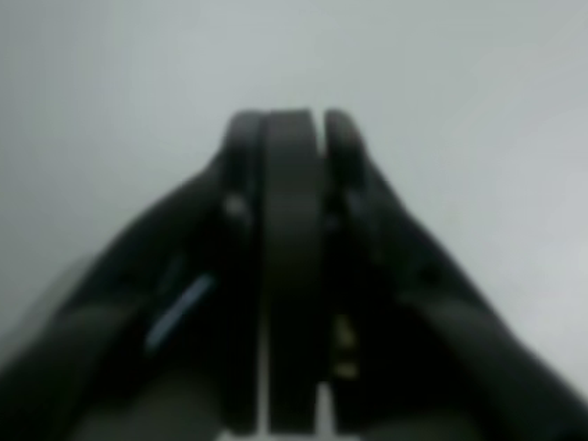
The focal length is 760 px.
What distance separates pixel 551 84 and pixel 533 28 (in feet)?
0.052

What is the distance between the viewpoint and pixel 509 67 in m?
0.196

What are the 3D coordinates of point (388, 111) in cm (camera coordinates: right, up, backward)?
(2.4, 2.8, -19.1)

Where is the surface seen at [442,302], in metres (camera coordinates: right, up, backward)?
(0.015, -0.008, -0.079)

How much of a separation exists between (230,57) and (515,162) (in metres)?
0.077

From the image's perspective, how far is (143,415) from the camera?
0.079 metres

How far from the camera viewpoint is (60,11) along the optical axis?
0.632ft

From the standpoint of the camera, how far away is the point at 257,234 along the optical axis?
3.81 inches

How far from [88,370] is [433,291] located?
0.119 feet

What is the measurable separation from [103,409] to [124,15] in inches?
5.70

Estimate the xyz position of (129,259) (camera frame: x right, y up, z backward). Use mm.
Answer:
(-18, -4, -85)

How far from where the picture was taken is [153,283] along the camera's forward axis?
8.2cm

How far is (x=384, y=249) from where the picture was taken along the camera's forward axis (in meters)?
0.088

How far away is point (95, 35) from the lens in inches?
7.55

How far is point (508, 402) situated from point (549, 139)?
0.459 feet

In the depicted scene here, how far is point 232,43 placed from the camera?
19.3cm

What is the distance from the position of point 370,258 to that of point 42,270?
115 millimetres

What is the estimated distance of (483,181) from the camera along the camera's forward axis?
18.9cm
